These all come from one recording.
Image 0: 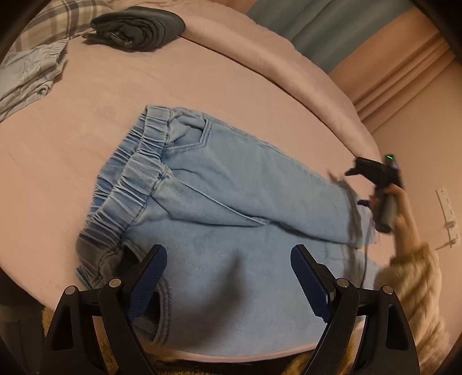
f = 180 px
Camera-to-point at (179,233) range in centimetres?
14.7 centimetres
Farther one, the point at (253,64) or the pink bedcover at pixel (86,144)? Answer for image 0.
the point at (253,64)
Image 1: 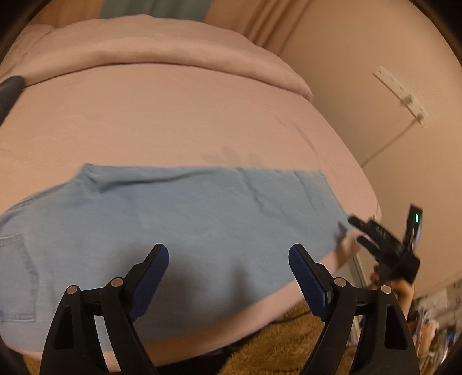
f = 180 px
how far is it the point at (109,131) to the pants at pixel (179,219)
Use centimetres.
17.1 centimetres
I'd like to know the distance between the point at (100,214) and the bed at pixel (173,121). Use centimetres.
18.1 centimetres
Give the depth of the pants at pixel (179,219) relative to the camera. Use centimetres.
17.1 centimetres
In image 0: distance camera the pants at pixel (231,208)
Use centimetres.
17.4 centimetres
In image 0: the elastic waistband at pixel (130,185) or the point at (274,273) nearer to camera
the elastic waistband at pixel (130,185)
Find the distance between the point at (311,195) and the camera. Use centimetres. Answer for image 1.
27.3 centimetres
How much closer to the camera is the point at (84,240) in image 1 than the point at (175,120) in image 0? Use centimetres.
6.8 centimetres
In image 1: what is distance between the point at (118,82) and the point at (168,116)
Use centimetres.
17.8 centimetres
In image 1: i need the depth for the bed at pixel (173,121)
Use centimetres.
25.4 centimetres
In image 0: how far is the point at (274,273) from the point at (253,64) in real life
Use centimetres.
50.1 centimetres
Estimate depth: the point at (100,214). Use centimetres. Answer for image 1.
13.8 centimetres
